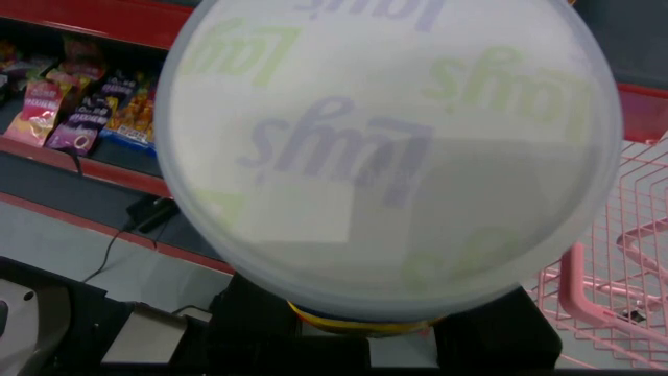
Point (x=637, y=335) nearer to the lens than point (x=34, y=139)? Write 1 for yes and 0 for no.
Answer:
1
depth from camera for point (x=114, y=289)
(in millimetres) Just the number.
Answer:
1132
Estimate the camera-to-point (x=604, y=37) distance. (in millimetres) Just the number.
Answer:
260
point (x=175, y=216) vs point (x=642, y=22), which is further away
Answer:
point (x=175, y=216)
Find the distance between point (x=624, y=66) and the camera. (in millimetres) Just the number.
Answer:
245
